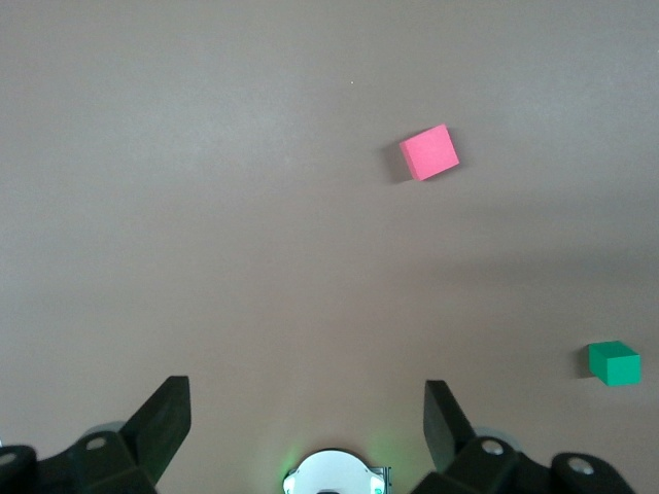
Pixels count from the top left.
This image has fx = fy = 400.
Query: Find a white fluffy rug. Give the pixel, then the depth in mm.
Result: not in frame
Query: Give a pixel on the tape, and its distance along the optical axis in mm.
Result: not in the image
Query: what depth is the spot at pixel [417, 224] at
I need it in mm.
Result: 635 mm
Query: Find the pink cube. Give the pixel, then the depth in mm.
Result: [428, 152], 554 mm
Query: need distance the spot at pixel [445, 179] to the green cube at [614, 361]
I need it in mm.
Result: 389 mm
